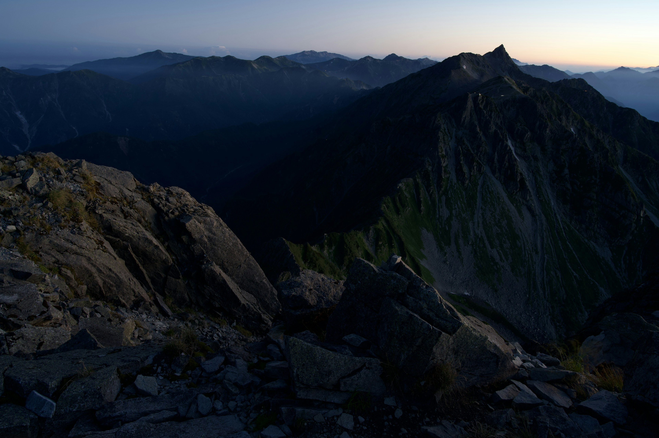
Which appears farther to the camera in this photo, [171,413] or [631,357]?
[631,357]

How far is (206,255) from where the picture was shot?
98.3 ft

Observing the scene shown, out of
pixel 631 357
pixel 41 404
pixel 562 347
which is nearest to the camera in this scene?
pixel 41 404

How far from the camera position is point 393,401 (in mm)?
10555

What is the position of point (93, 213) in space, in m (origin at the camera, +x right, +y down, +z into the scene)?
(-17.93, -0.44, 24.27)

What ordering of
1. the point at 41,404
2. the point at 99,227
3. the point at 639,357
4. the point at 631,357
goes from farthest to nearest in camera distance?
1. the point at 99,227
2. the point at 631,357
3. the point at 639,357
4. the point at 41,404

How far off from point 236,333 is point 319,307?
10849 mm

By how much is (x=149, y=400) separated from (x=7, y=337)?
24.2 feet

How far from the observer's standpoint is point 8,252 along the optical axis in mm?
17500

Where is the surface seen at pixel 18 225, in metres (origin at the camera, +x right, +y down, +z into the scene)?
(-18.67, 0.41, 19.17)

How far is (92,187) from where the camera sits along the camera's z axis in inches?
1004

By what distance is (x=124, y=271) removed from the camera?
2353 centimetres

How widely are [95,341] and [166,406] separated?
5.91 m

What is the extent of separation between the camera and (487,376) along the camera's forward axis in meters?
12.0

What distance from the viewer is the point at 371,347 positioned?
12422mm

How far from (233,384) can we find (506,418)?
29.5ft

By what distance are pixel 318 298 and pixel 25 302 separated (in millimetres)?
14393

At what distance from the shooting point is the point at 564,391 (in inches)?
455

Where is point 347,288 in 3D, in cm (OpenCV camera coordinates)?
(82, 318, 1459)

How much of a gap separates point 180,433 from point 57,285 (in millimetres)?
14574

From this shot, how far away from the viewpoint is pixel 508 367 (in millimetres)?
12164

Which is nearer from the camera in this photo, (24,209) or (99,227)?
(24,209)

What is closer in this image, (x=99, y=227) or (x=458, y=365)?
(x=458, y=365)
